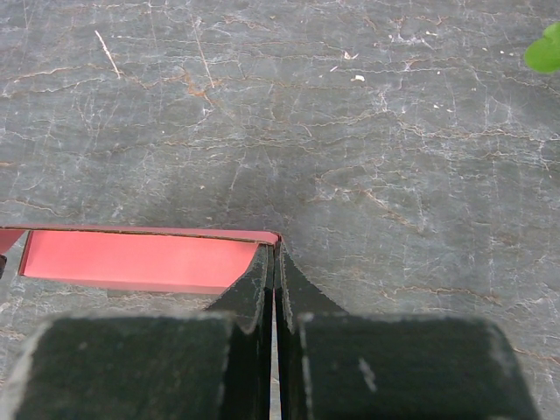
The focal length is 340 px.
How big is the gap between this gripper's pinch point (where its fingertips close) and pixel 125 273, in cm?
7.0

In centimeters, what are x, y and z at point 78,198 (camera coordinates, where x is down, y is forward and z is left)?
(-1.0, 26.7, 15.7)

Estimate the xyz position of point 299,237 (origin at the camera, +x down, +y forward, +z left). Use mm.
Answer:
(19, 240, -15)

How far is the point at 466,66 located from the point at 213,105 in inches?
8.22

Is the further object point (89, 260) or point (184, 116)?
point (184, 116)

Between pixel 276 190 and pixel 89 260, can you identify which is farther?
pixel 276 190

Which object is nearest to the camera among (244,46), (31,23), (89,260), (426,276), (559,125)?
(89,260)

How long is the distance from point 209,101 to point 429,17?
0.669 feet

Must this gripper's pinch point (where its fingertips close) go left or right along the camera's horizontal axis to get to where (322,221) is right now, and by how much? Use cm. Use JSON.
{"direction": "right", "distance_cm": 3.3}

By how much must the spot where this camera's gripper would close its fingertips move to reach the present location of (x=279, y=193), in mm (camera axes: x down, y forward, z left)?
(-30, 103, -3)

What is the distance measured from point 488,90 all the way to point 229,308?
28.0 cm

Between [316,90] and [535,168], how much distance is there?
0.171 meters

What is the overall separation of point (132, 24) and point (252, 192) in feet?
0.713

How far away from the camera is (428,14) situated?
11.67 inches

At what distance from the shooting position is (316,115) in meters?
0.272

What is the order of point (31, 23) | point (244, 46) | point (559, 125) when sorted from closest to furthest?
point (559, 125) < point (244, 46) < point (31, 23)

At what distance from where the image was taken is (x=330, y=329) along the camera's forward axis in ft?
0.108

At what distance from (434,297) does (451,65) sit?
0.619 feet

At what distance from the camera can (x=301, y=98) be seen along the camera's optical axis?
0.914 ft

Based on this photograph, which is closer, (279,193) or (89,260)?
(89,260)

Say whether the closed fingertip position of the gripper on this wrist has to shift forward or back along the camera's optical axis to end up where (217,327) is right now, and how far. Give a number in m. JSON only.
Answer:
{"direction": "back", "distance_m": 0.116}

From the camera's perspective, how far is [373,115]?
0.267 m

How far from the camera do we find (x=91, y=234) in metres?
0.162

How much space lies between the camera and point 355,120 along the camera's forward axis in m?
0.267

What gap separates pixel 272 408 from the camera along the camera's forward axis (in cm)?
7.8

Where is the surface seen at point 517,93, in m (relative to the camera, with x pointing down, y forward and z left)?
(-0.091, 0.262, -0.185)

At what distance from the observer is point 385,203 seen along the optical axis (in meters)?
0.242
